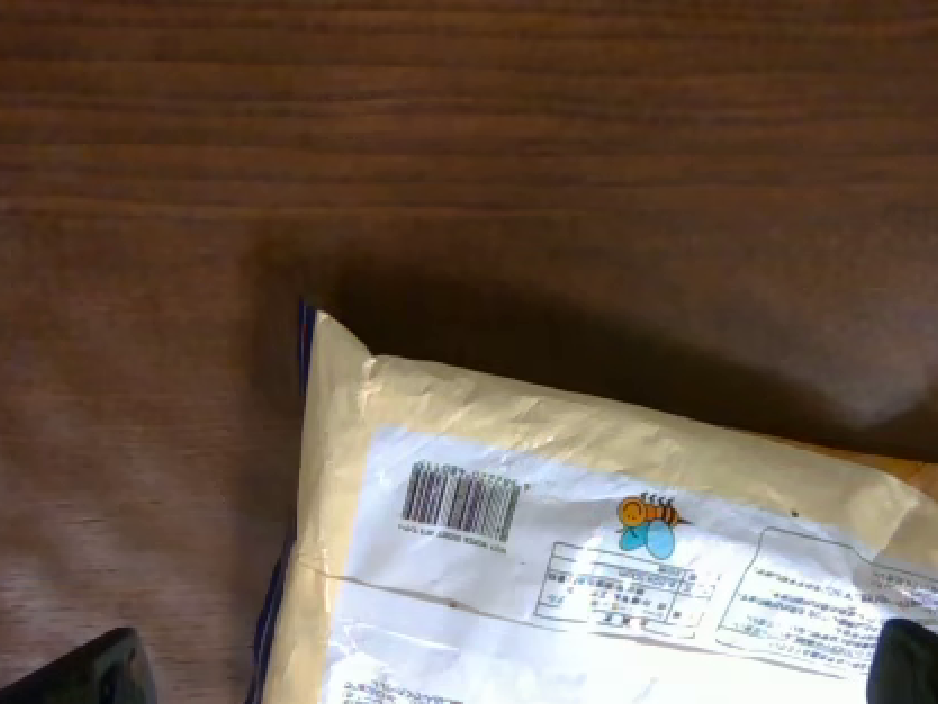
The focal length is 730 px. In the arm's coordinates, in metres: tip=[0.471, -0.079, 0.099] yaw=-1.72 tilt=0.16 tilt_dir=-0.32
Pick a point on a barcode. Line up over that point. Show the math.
Barcode: pixel (469, 500)
Spot straight below the gripper: (505, 463)
Error right in the picture: about -0.009 m
Error up in the picture: about -0.009 m
Picture right, in the arm's axes = (cos(yaw), sin(yaw)) = (cos(-1.72), sin(-1.72)) = (-0.149, -0.989)
Picture up, in the arm's axes = (-sin(yaw), cos(yaw)) = (0.989, -0.149)
Move = error right * picture right + error up * picture up = -0.009 * (-0.149, -0.989) + (-0.009) * (0.989, -0.149) = (-0.008, 0.010) m
Goal = tip + move = (0.471, -0.079) + (-0.008, 0.010) = (0.463, -0.069) m
Length of the move = sqrt((-0.008)^2 + 0.010^2) = 0.013 m
Lined up to begin with (within 0.02 m)? 0.013 < 0.02, so yes
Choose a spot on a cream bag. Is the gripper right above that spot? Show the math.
Cream bag: pixel (741, 484)
Spot straight below the gripper: (505, 463)
Error right in the picture: about 0.054 m
Error up in the picture: about -0.006 m
Picture right, in the arm's axes = (cos(yaw), sin(yaw)) = (cos(-1.72), sin(-1.72)) = (-0.149, -0.989)
Picture up, in the arm's axes = (-sin(yaw), cos(yaw)) = (0.989, -0.149)
Move = error right * picture right + error up * picture up = 0.054 * (-0.149, -0.989) + (-0.006) * (0.989, -0.149) = (-0.014, -0.053) m
Goal = tip + move = (0.471, -0.079) + (-0.014, -0.053) = (0.457, -0.132) m
Length of the move = sqrt((-0.014)^2 + (-0.053)^2) = 0.055 m
Lined up (within 0.02 m)? 0.055 >= 0.02, so no
